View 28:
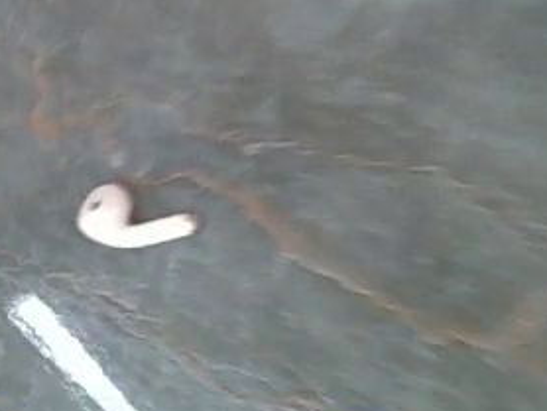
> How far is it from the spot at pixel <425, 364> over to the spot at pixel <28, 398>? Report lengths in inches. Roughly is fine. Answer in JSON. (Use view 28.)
{"estimate_in": 4}
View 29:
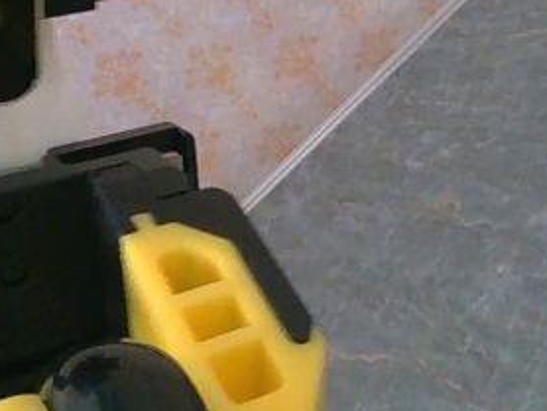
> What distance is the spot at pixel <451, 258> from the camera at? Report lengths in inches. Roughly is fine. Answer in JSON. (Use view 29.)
{"estimate_in": 22}
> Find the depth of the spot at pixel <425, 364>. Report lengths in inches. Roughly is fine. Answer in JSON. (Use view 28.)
{"estimate_in": 8}
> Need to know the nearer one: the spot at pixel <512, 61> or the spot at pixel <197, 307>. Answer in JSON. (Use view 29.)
{"estimate": "spot at pixel <197, 307>"}
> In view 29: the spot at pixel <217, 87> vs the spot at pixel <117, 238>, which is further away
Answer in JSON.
{"estimate": "spot at pixel <217, 87>"}
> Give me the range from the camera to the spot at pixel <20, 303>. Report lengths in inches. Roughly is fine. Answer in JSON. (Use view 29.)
{"estimate_in": 6}
